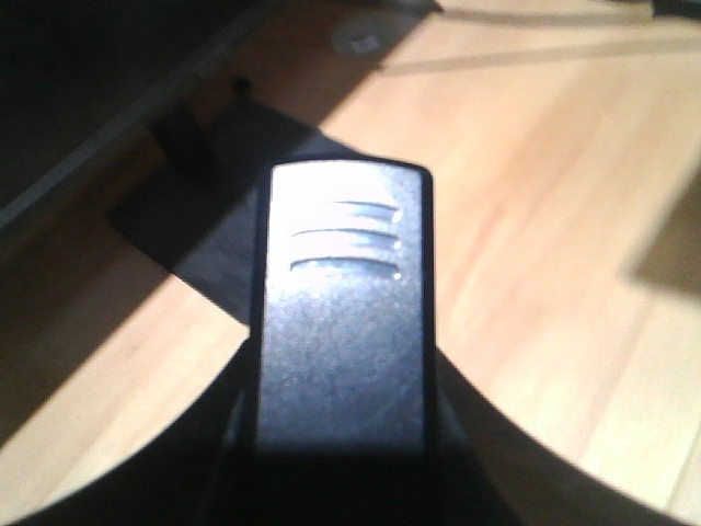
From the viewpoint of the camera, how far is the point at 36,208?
10.17 inches

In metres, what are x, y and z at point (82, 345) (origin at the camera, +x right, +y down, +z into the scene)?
(-0.193, 0.081, 0.414)

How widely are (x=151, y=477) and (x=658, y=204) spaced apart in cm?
40.3

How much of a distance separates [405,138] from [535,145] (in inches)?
4.19

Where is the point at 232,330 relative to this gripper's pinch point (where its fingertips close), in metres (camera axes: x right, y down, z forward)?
(-0.076, 0.036, 0.273)

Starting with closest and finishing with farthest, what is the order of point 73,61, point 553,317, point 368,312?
point 368,312 < point 73,61 < point 553,317

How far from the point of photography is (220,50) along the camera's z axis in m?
0.298

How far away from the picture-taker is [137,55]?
0.865 ft

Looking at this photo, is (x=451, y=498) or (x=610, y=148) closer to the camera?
(x=451, y=498)

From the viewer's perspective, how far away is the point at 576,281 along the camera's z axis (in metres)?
0.359

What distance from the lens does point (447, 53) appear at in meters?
0.529

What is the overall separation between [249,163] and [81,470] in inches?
10.61

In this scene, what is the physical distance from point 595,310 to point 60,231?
444 millimetres

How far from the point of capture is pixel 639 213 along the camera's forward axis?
37.9cm

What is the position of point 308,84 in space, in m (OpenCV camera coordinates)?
(-0.029, -0.157, 0.549)

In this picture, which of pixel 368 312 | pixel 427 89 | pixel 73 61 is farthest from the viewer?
pixel 427 89

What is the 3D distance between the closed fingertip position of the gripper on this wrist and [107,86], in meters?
0.204

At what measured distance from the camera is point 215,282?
1.361 feet

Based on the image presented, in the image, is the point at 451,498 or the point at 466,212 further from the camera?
the point at 466,212

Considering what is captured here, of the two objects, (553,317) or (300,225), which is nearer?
(300,225)

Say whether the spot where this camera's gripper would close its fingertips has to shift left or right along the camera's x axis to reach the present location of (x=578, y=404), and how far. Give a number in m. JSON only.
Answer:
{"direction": "right", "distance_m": 0.140}

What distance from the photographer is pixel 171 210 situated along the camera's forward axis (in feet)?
1.537

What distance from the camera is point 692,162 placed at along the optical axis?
15.48 inches

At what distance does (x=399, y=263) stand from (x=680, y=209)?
364mm

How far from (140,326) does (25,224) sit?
172mm

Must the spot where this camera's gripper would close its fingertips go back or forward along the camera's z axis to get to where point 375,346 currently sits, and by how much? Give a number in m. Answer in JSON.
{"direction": "back", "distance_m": 0.038}

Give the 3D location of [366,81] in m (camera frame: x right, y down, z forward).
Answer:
(0.029, -0.156, 0.532)
